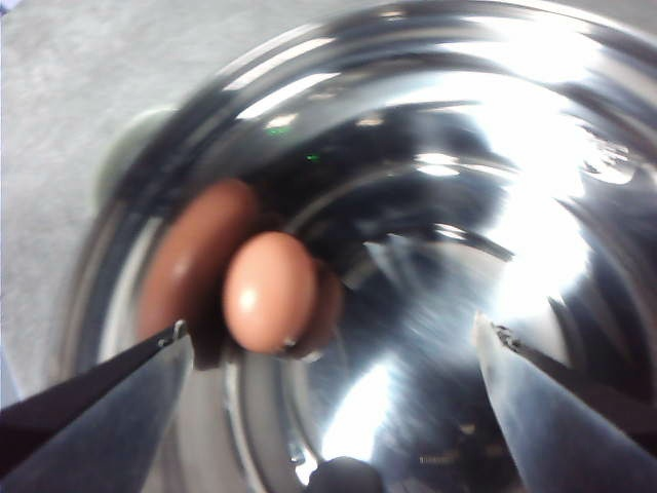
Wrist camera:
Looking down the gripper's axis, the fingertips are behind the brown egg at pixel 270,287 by 0.087 m.
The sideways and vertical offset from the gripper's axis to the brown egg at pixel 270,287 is 0.031 m to the left and 0.023 m down.
